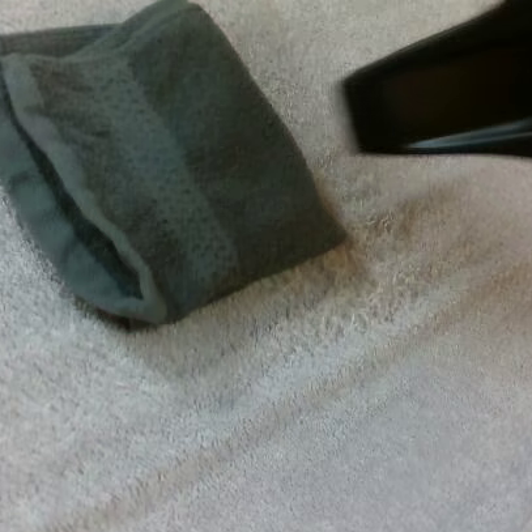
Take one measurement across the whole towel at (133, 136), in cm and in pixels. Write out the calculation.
Actual size ≈ 14.0 cm
Opposite edges: (74, 28), (220, 295)
Apparent size = √((220 - 74)² + (295 - 28)²) = 304 px
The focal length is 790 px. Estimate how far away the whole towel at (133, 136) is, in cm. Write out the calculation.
Depth = focal length · actual size / apparent size = 790 · 14.0 / 304 = 36.4 cm
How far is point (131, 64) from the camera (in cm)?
36.8
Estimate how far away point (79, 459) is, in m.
0.315
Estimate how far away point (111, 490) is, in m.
0.319
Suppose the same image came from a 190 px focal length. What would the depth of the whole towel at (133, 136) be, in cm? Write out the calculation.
Depth = focal length · actual size / apparent size = 190 · 14.0 / 304 = 8.8 cm
